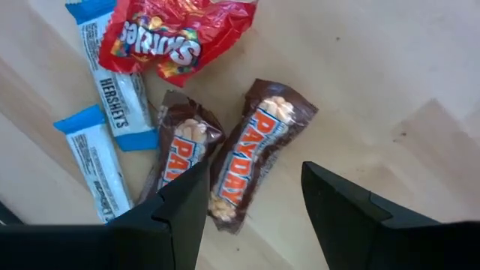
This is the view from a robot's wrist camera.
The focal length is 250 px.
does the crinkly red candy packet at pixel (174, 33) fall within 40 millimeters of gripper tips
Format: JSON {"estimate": false}
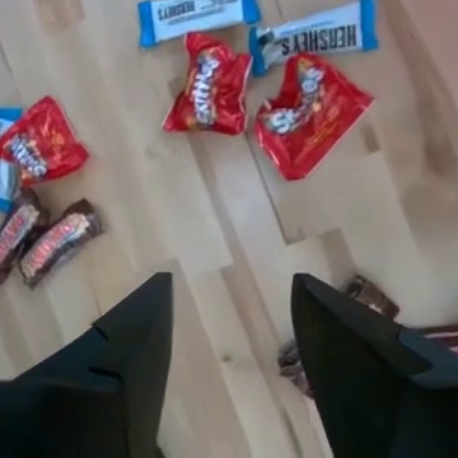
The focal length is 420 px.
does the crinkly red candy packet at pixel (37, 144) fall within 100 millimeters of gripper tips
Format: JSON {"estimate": false}
